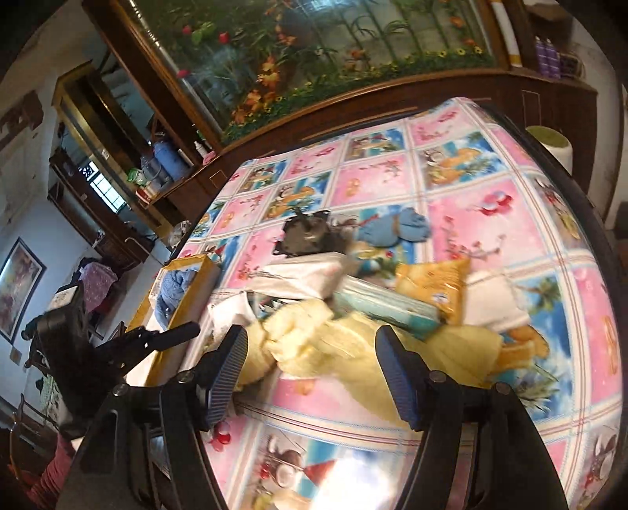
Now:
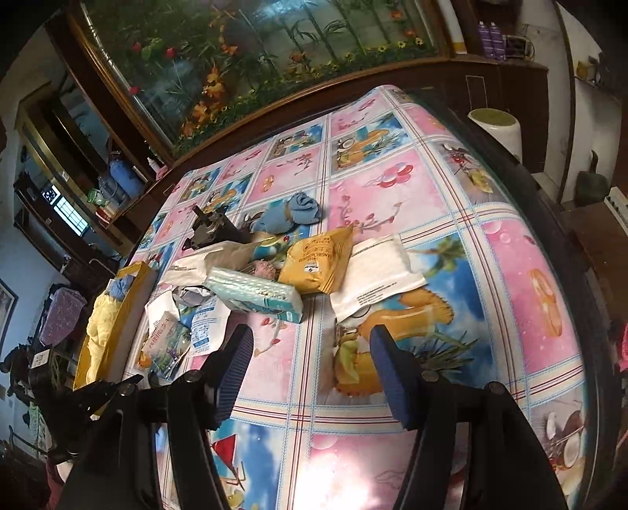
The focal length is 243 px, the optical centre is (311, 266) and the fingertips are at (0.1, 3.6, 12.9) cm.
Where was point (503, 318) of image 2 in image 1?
[583, 357]
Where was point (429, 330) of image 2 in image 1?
[530, 363]
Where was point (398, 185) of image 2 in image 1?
[500, 216]
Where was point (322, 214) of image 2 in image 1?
[427, 233]
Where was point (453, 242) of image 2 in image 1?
[552, 284]
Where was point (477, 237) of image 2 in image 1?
[570, 282]
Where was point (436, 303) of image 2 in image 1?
[537, 339]
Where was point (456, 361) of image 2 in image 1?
[547, 391]
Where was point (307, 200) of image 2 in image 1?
[418, 217]
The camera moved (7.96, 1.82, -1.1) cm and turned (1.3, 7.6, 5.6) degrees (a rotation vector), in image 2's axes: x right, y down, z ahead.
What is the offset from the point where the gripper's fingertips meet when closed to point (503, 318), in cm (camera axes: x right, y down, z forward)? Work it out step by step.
Match in image 1: (583, 357)
Lens distortion: too large to triangulate
Depth by eye ≈ 12.1 cm
Right of the camera ≈ 12.8 cm
Down from the camera ≈ 3.5 cm
From the fingertips = (right, down, depth) − fingertips = (12.8, 3.5, 12.1) − (0.1, 3.6, 12.9) = (12.7, -0.1, -0.8) cm
Between the fingers? no
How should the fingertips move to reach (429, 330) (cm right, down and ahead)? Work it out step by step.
Match in image 1: (530, 363)
Lens distortion: too large to triangulate
Depth by eye ≈ 15.0 cm
Right of the camera ≈ 8.2 cm
Down from the camera ≈ 4.4 cm
From the fingertips = (right, down, depth) − fingertips = (8.2, 4.4, 15.0) − (0.1, 3.6, 12.9) = (8.1, 0.8, 2.1) cm
Between the fingers? no
